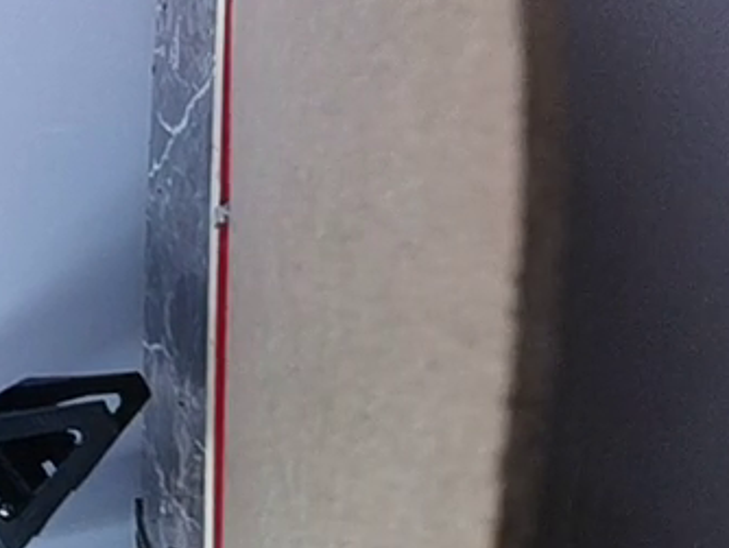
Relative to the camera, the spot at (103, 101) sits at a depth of 0.696 metres.
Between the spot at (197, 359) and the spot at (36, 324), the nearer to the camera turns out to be the spot at (197, 359).
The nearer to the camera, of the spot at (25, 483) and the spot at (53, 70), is the spot at (25, 483).
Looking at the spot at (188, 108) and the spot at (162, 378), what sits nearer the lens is the spot at (188, 108).
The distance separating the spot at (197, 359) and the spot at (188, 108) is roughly 0.176 metres.
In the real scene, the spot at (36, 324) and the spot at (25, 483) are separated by 0.424 metres, point to point.
